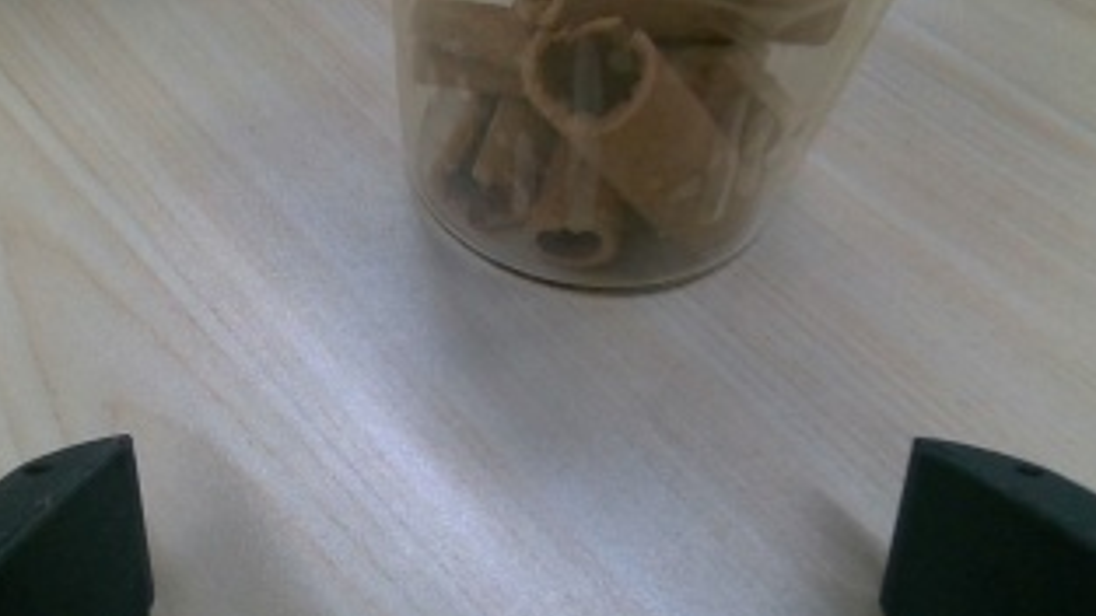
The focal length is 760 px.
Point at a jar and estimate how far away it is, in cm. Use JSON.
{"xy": [614, 113], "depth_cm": 9.2}
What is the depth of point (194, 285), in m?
0.118
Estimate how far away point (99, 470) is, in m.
0.074
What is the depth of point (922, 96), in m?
0.138
